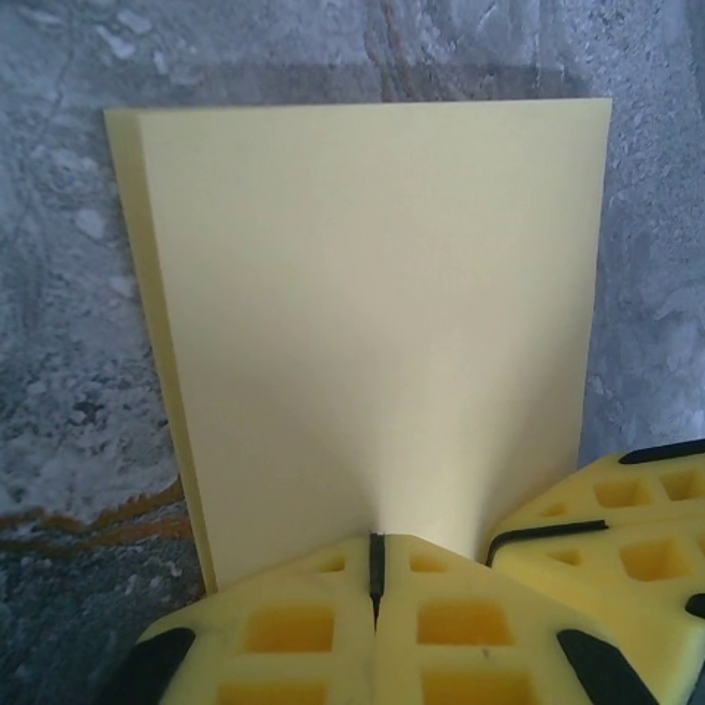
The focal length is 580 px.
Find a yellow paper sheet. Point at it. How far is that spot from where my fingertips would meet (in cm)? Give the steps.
Where the fingertips would meet: pixel (372, 570), depth ≈ 9.3 cm
Yellow paper sheet: pixel (367, 275), depth ≈ 6.5 cm
Forward = object depth - fingertip depth = 6.5 - 9.3 = -2.8 cm
Right of the fingertips ≈ -0.1 cm
Down from the fingertips ≈ -4.4 cm
Distance = sqrt(forward^2 + right^2 + down^2) = sqrt((-2.8)^2 + (-0.1)^2 + (-4.4)^2) = 5.2 cm
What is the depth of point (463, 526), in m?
0.092
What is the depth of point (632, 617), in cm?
8.6
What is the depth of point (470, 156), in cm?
7.0
